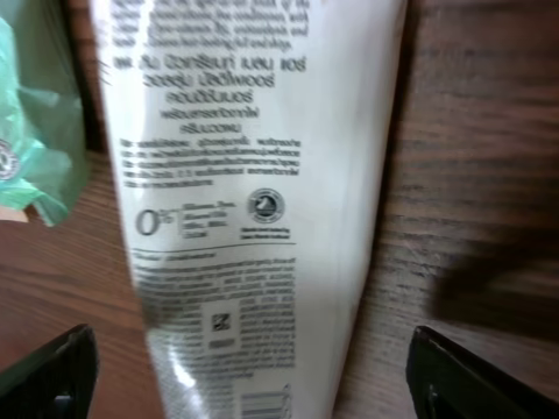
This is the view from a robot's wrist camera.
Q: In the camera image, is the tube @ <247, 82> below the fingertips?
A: no
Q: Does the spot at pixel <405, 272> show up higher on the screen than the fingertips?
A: yes
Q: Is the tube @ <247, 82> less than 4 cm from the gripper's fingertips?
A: no
